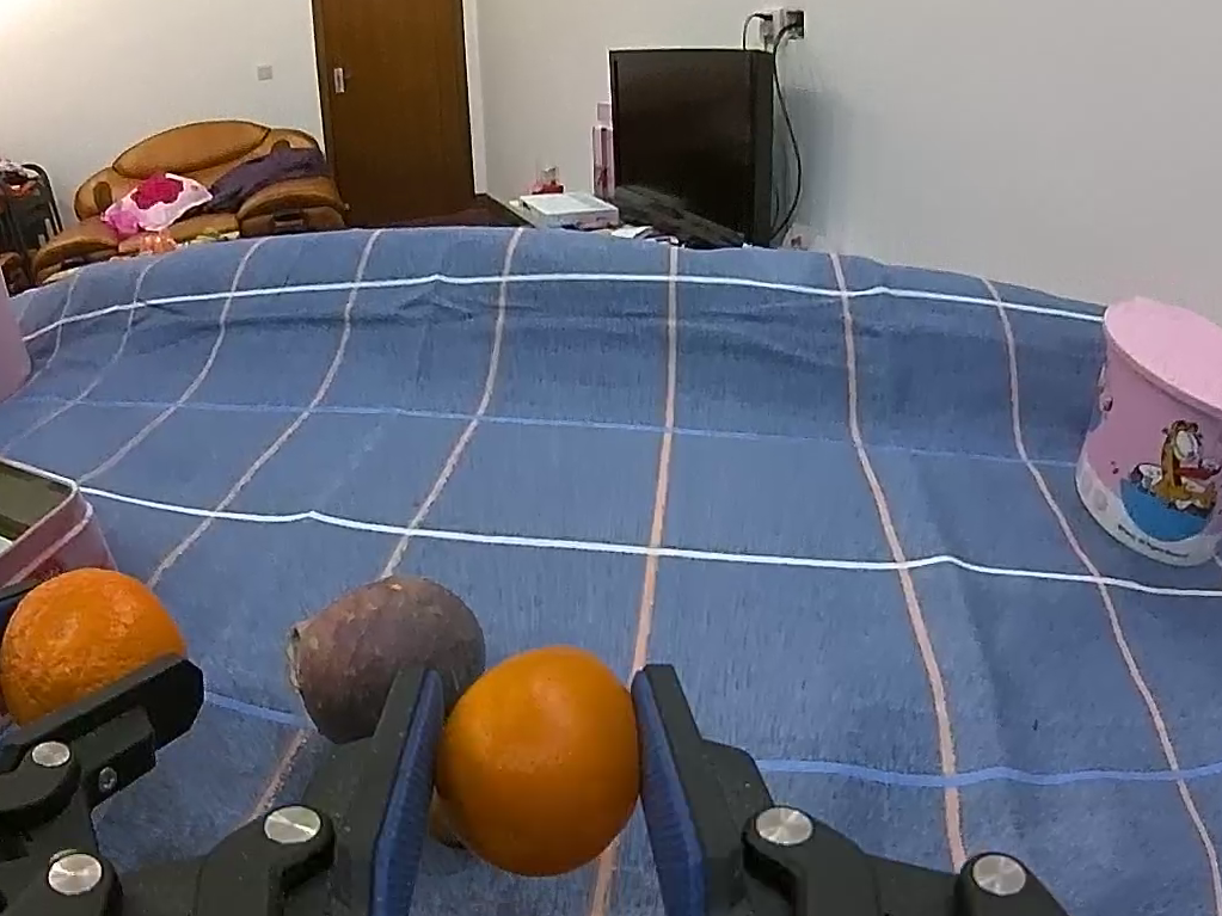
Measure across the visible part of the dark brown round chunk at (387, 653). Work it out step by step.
True size ≈ 4.8 cm
Edges: (292, 685), (478, 623)
Apparent size = √((478 − 292)² + (685 − 623)²) = 196 px
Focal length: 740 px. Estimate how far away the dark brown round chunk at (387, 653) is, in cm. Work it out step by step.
Distance = focal length × true size / apparent size = 740 × 4.8 / 196 = 18.1 cm
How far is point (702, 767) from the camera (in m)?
0.089
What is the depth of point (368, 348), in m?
0.384
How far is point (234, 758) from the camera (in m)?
0.182
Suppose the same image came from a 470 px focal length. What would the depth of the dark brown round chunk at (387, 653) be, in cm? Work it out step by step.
Distance = focal length × true size / apparent size = 470 × 4.8 / 196 = 11.5 cm
